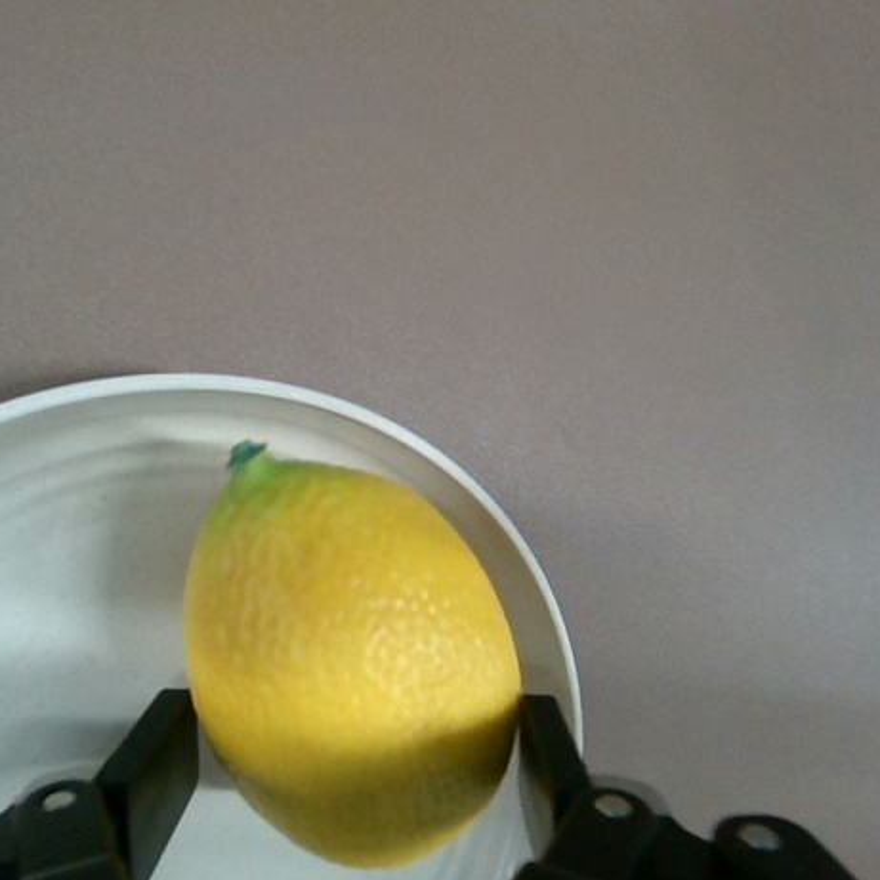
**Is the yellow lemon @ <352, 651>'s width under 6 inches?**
Yep.

